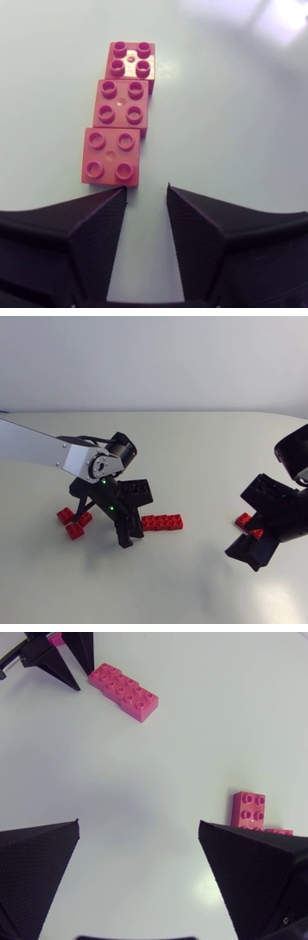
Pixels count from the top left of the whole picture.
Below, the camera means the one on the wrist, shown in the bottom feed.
Tell me the distance between the camera and the red brick at pixel column 249, row 808. Answer: Roughly 18.0 cm
how far away is pixel column 242, row 695 from the camera in this shot Answer: Roughly 23.1 cm
How far back from the lens is pixel column 80, row 714? Answer: Roughly 21.7 cm
Quick one: depth of pixel column 219, row 692? Answer: Roughly 22.9 cm
